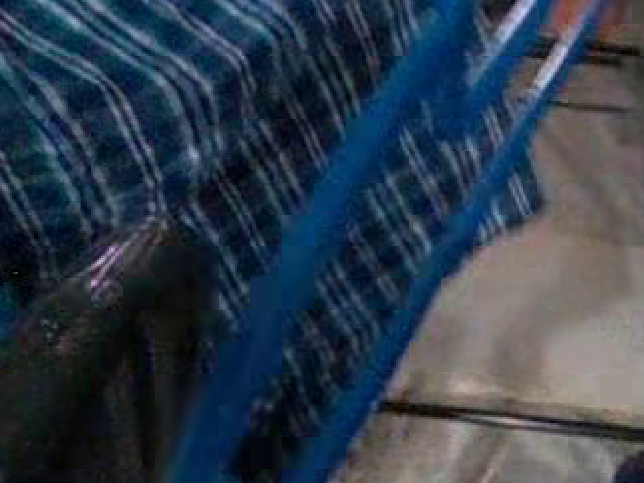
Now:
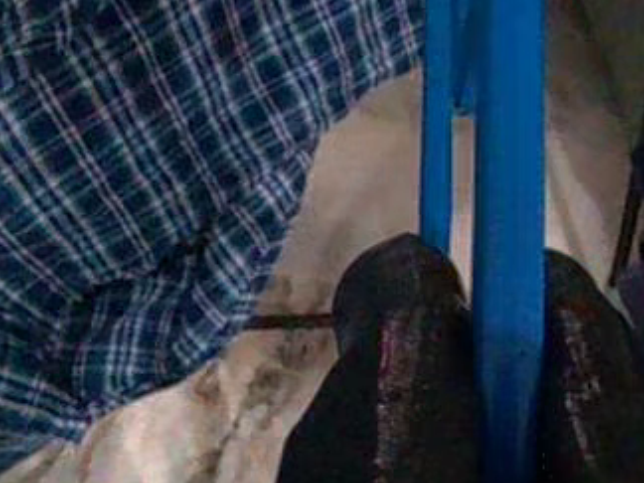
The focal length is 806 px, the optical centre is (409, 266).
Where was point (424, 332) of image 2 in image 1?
on the gripper
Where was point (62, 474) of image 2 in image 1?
out of view
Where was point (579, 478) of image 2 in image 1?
on the gripper
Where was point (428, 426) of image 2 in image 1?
on the gripper
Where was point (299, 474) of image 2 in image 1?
on the gripper
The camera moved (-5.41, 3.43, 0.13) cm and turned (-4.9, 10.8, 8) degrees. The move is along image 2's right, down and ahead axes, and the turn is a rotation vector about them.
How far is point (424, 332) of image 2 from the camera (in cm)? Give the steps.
Match in image 1: it moves with the camera, so can't triangulate
Depth ≈ 7.0 cm
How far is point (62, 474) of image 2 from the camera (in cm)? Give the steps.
Match in image 1: out of view, so can't triangulate
Depth ≈ 81.3 cm
